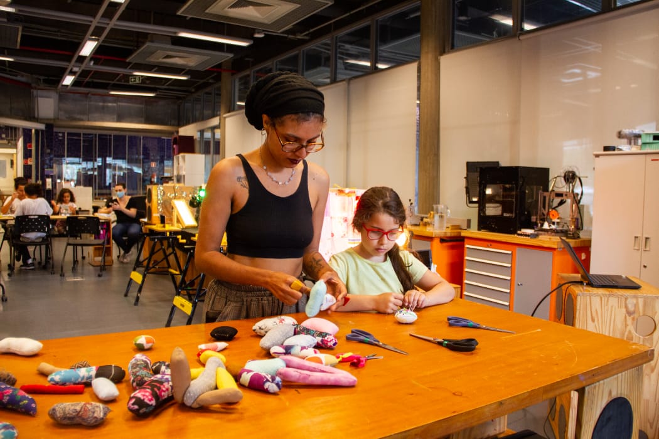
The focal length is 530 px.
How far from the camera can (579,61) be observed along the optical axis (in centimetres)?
503

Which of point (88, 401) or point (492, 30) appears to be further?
point (492, 30)

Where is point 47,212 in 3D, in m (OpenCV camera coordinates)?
(-4.38, -0.10, 8.21)

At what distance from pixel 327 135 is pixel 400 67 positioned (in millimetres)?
1976

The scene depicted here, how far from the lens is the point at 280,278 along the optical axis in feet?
4.99

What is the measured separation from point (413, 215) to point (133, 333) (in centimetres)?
484

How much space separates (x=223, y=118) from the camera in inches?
490

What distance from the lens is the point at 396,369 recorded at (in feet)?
4.16

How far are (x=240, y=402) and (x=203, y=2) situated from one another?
17.7 ft

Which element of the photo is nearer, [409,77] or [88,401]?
[88,401]

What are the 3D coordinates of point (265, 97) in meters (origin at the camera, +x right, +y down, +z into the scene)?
(-0.20, -0.38, 1.66)

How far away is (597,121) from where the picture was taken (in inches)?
191

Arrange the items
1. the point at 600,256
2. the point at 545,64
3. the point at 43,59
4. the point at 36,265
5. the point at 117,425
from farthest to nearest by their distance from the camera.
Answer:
the point at 43,59
the point at 36,265
the point at 545,64
the point at 600,256
the point at 117,425

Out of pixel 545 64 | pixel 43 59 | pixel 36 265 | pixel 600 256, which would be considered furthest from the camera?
pixel 43 59

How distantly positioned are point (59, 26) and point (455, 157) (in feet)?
24.8

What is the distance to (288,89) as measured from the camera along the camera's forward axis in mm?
1612

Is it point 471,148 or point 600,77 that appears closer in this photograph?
point 600,77

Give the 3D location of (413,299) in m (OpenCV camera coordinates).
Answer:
(0.30, 0.28, 1.88)

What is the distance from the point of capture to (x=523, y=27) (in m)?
5.68

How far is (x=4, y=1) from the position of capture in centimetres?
604

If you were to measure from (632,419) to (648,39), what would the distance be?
4.01 meters

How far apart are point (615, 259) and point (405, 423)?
12.3 feet

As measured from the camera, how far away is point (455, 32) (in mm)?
6598
